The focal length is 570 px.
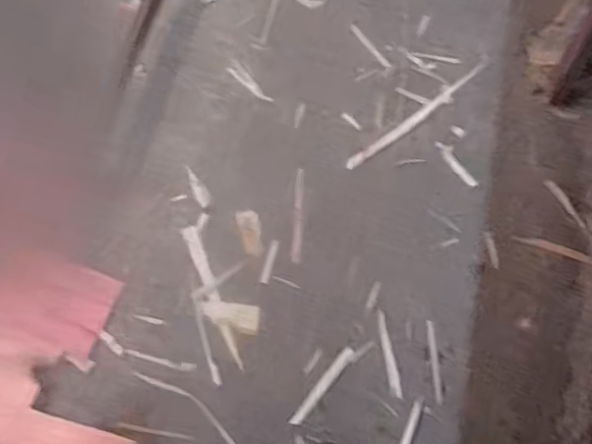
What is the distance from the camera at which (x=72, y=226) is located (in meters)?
1.63

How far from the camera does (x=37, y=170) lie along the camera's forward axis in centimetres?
161.9

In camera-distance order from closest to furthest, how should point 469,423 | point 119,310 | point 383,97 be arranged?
point 469,423 < point 119,310 < point 383,97

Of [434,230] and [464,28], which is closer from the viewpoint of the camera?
[434,230]

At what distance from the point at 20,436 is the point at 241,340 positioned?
624mm

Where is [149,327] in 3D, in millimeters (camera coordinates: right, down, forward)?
(-404, 293, 1580)

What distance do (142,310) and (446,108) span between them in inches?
42.77

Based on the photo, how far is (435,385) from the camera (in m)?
1.49

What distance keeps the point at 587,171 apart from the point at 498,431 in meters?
0.77

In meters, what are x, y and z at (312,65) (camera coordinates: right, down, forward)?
(0.053, -0.515, 1.875)

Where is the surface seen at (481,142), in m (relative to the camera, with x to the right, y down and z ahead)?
(0.556, -0.237, 1.710)

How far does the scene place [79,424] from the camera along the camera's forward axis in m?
1.51

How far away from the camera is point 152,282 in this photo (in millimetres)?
1621

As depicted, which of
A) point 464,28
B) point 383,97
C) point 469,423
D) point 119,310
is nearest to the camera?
point 469,423

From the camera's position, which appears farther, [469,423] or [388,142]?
[388,142]

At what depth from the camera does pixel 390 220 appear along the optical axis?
5.483 feet

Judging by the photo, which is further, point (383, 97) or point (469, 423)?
point (383, 97)

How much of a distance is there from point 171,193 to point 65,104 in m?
0.41

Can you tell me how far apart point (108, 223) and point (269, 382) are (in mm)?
647

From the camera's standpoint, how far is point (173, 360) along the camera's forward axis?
157.1cm

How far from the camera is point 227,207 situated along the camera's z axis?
1.69 metres

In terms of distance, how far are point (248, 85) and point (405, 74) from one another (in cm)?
50.0

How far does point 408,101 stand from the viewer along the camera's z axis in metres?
1.78
